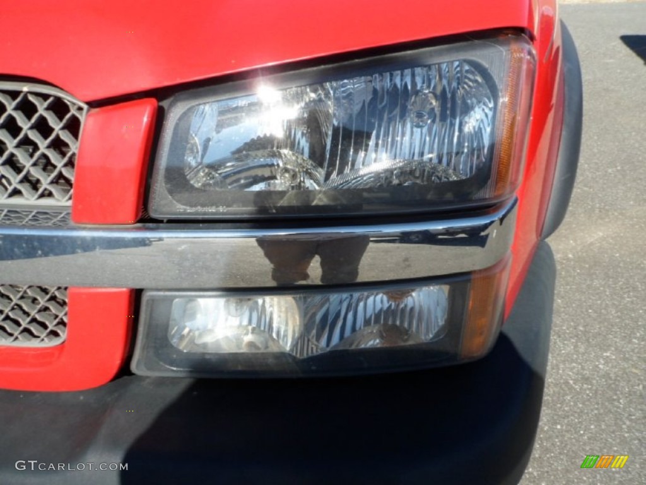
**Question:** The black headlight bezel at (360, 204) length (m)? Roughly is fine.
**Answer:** 0.5

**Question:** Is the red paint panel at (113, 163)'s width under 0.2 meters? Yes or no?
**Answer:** Yes.

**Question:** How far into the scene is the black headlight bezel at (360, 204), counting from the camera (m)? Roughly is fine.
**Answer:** 1.3

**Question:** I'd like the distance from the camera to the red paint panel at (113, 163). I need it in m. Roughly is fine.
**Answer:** 1.3

